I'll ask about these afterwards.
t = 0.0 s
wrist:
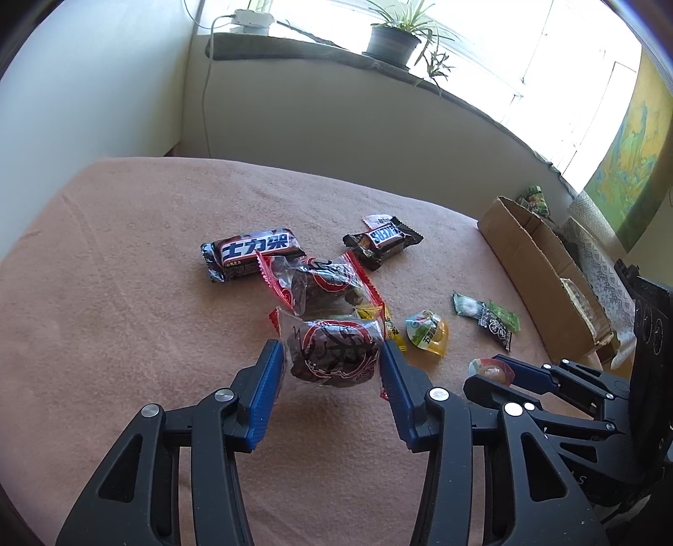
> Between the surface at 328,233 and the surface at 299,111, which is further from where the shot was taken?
the surface at 299,111
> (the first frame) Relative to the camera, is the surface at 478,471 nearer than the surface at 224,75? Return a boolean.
true
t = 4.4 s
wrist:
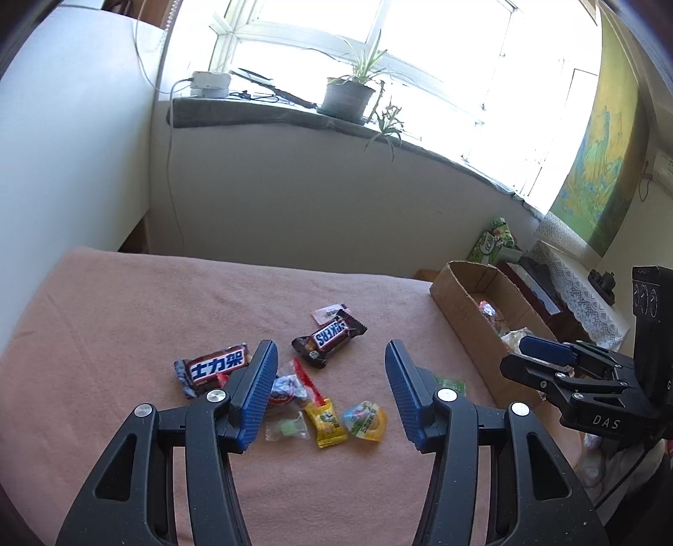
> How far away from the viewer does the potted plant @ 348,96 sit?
54.8 centimetres
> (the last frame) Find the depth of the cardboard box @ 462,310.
32.7 centimetres
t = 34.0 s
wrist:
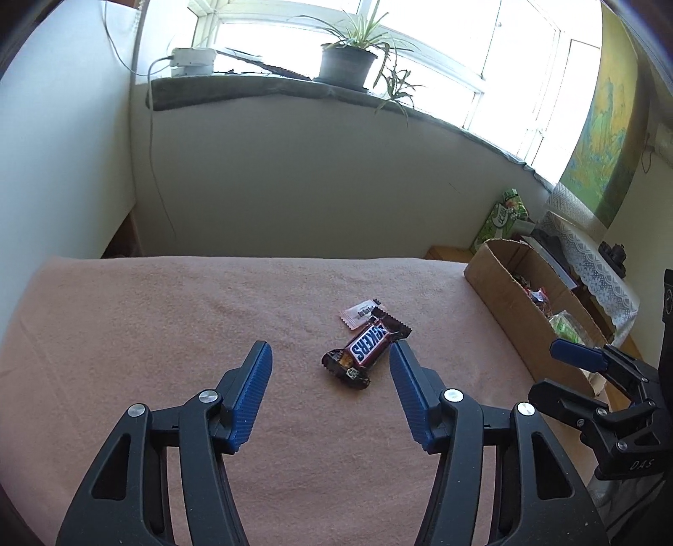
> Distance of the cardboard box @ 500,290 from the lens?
27.0 centimetres
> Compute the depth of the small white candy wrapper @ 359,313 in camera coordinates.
24.1 centimetres
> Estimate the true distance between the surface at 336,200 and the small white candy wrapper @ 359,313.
49.8 centimetres
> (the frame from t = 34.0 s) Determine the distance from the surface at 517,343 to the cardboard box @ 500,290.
7.0 centimetres
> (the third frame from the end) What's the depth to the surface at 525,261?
25.7 centimetres
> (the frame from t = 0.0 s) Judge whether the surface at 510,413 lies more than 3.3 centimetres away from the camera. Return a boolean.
true
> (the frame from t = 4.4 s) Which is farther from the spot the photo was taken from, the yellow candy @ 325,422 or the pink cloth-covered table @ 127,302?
the pink cloth-covered table
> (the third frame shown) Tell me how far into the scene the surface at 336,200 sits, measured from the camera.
67.5 centimetres
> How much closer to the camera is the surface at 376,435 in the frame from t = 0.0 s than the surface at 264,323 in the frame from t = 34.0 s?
8.4 centimetres
